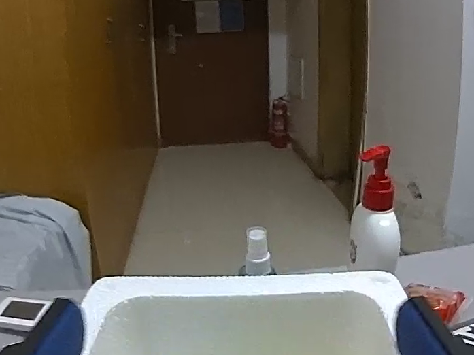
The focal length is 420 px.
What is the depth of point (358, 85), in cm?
226.4
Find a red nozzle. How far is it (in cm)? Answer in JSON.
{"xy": [380, 187], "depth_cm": 34.2}
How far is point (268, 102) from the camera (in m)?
3.90
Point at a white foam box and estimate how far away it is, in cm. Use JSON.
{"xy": [309, 344], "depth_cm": 22.4}
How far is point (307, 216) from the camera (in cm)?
245.1
